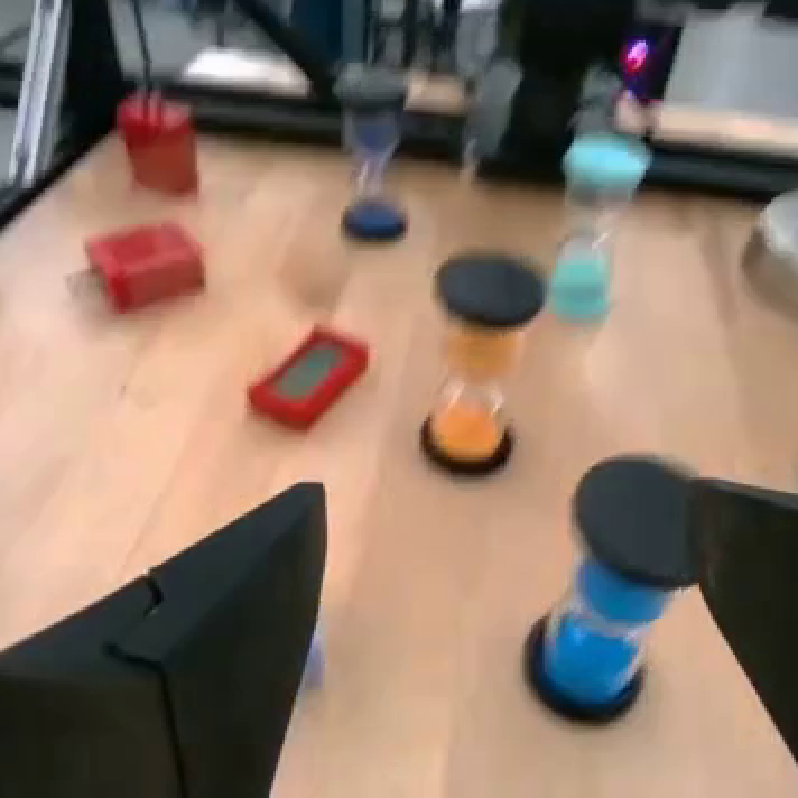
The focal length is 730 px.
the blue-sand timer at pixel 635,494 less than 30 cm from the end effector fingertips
Yes.
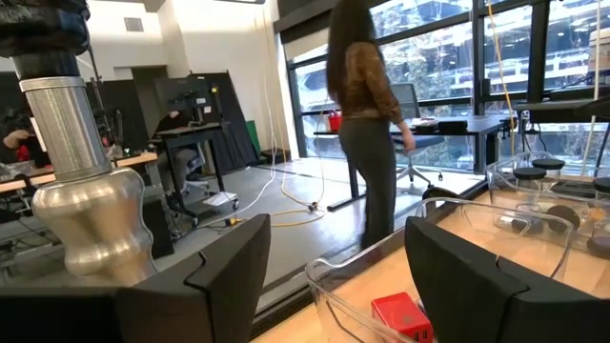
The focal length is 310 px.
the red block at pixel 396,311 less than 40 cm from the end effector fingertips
Yes.
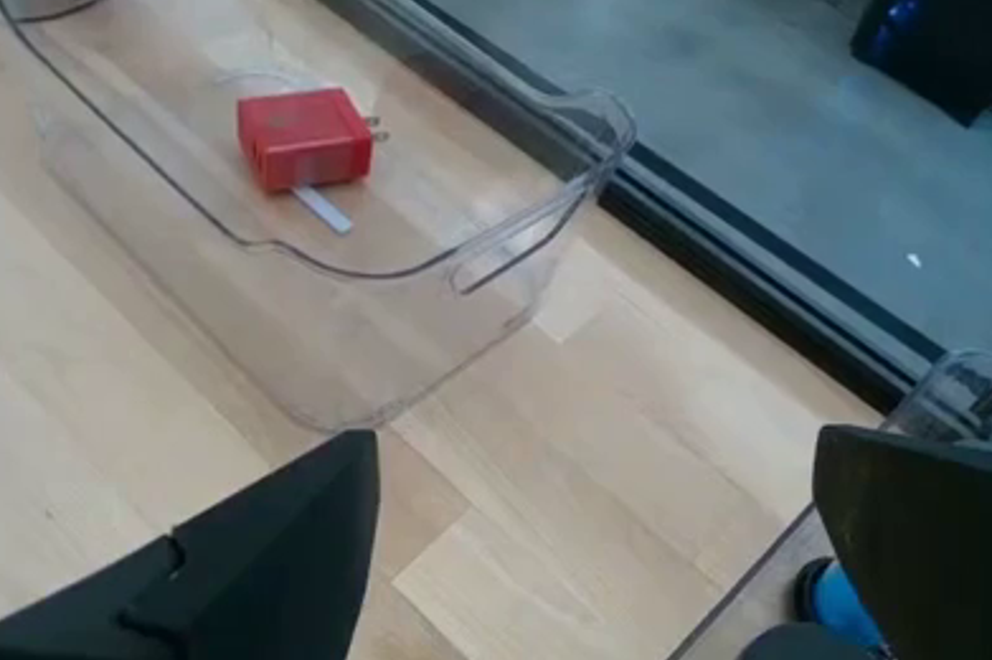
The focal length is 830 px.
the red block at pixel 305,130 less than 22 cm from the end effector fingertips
No.
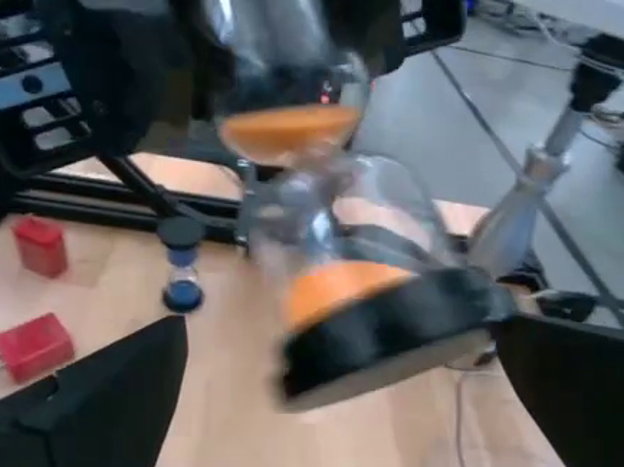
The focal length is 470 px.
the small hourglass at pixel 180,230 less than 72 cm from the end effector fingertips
Yes.
